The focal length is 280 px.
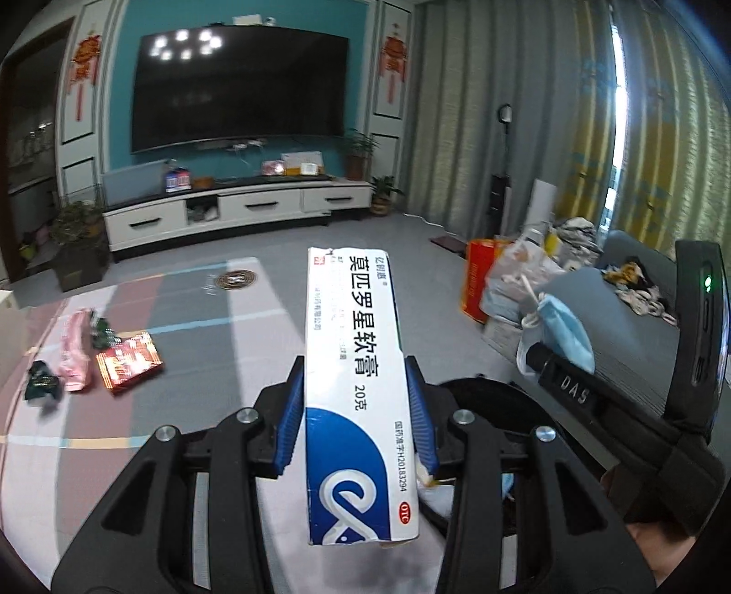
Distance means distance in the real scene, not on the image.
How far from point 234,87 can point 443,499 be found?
7.634 ft

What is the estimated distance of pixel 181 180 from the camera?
1.51 m

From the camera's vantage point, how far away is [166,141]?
1431 millimetres

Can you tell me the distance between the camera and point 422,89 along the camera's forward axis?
6.919ft

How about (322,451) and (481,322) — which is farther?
(481,322)

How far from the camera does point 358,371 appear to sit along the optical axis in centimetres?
10.7

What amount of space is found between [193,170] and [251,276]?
1.73m

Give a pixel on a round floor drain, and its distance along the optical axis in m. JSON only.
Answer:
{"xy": [235, 278], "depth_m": 0.528}

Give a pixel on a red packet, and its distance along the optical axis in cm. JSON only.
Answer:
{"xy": [130, 363], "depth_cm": 27.0}

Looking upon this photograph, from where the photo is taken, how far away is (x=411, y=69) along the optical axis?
2.03 m

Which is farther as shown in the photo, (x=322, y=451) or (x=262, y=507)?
(x=262, y=507)

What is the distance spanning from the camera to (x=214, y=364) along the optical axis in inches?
13.03

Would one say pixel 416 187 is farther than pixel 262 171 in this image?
Yes

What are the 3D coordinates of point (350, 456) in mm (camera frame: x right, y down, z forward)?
(-2, 56, 86)

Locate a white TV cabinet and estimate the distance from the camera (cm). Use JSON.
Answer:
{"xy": [238, 208], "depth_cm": 175.1}

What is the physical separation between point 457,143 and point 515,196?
72.6 cm

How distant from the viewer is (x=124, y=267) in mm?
1379

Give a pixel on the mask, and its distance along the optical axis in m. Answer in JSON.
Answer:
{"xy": [564, 331], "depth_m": 0.141}

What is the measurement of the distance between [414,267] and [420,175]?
1319 millimetres

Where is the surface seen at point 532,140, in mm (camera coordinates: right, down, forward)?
(1217, -1054, 1432)

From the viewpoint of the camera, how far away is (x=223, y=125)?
1.60 m

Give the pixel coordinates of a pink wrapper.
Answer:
(76, 352)
